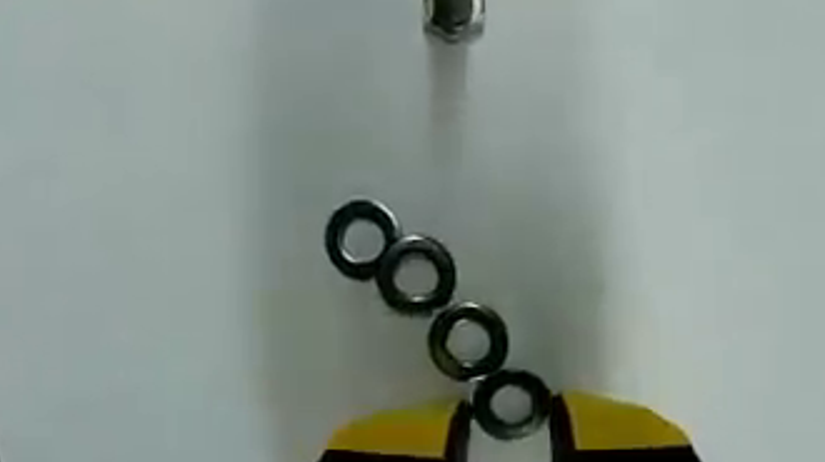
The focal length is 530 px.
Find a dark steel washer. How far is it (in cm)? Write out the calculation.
Position in the image: (411, 245)
Endpoints: (376, 274), (456, 274)
Apparent size = 456 - 376 = 80 px
True size ≈ 2.0 cm
Distance from the camera = focal length * true size / apparent size = 530 * 2.0 / 80 = 13.2 cm
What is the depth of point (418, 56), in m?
0.135
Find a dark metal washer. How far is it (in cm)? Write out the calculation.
Position in the image: (371, 213)
Endpoints: (338, 268), (379, 205)
Apparent size = sqrt((379 - 338)^2 + (268 - 205)^2) = 75 px
True size ≈ 1.9 cm
Distance from the camera = focal length * true size / apparent size = 530 * 1.9 / 75 = 13.4 cm
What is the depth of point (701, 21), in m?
0.137
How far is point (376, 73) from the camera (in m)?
0.134
